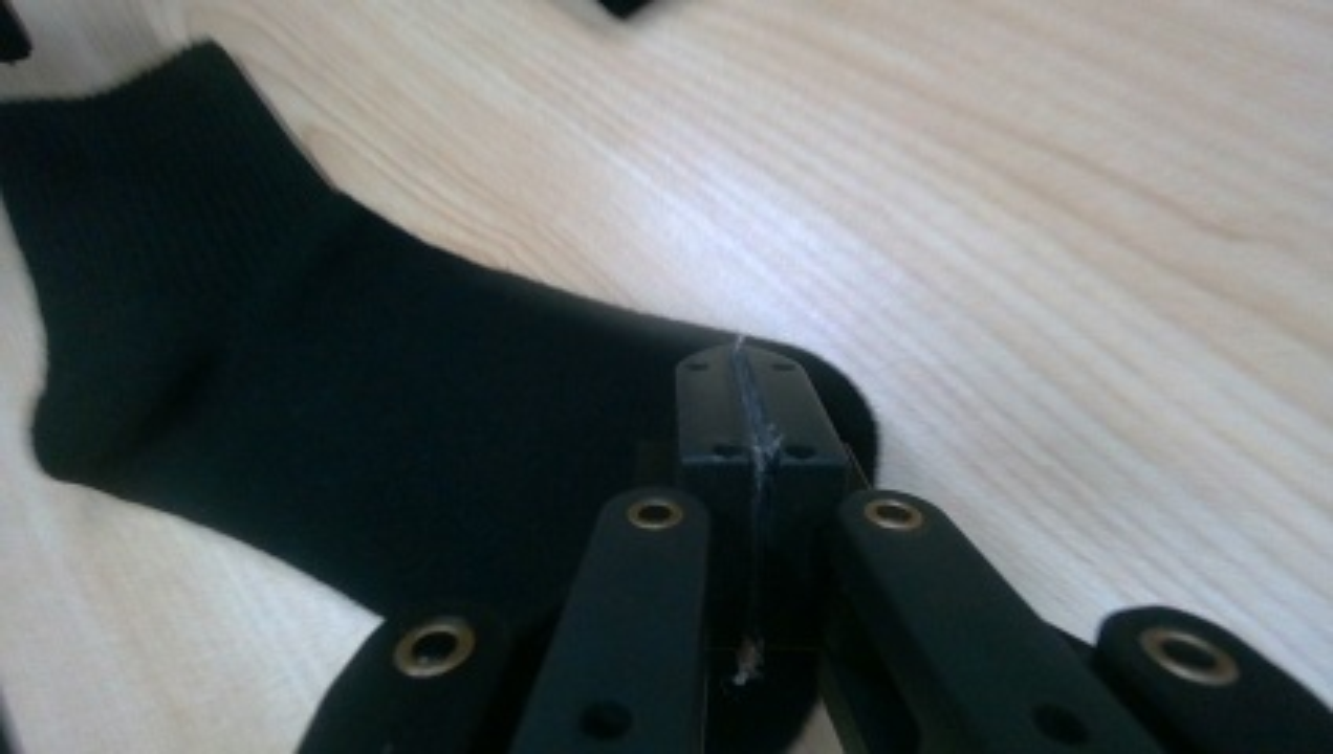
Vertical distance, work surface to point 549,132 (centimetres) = 0
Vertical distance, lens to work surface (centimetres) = 14
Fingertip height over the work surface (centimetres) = 3
